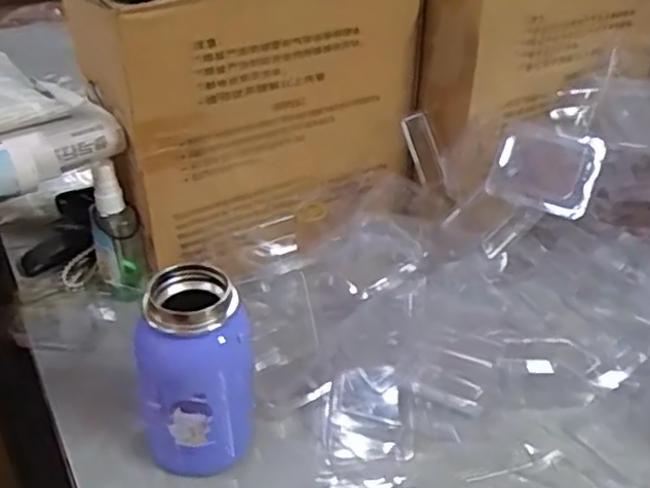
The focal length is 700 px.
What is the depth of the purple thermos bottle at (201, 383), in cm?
47.0
